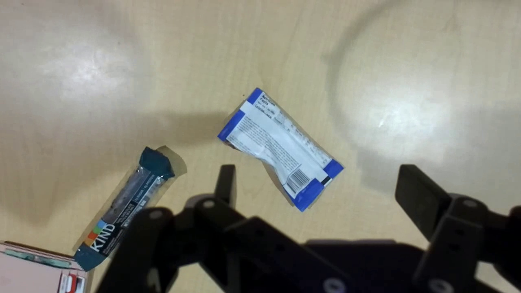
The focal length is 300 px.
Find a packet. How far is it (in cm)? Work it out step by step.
Position in the image: (281, 148)
Endpoints: (235, 109), (323, 189)
Apparent size = √((323 - 235)² + (189 - 109)²) = 119 px
Physical size ≈ 13.8 cm
Distance = focal length × physical size / apparent size = 300 × 13.8 / 119 = 34.8 cm
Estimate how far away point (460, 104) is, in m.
0.349
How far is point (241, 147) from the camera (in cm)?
33.3
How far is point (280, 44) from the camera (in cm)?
33.4
